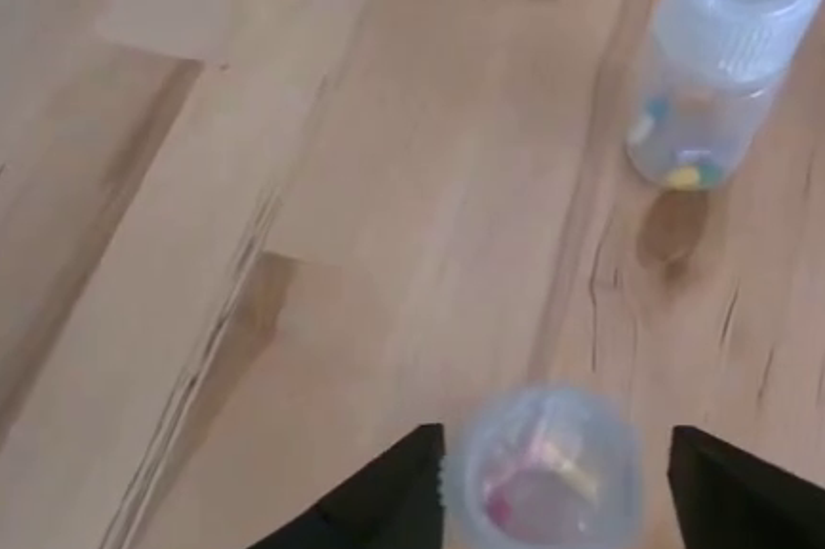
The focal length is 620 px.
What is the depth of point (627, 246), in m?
0.176
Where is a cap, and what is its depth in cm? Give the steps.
Location: (728, 37)
Opposite edges: (658, 40), (799, 40)
Size in the image = 799 - 658 = 141 px
Physical size ≈ 3.0 cm
Depth = focal length × physical size / size in the image = 620 × 3.0 / 141 = 13.2 cm
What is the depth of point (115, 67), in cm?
20.2
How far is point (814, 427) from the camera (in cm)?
15.9
